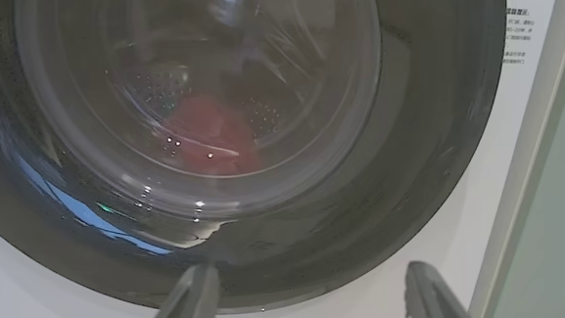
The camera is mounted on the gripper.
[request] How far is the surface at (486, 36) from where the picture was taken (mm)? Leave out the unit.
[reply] 386
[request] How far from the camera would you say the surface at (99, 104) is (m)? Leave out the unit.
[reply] 0.463
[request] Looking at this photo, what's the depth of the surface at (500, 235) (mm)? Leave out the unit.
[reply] 536
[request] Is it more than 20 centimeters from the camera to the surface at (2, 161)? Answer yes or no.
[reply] Yes.
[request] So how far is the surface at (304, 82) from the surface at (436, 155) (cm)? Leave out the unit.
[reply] 13.7
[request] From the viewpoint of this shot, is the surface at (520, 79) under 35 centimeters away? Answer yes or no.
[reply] No.
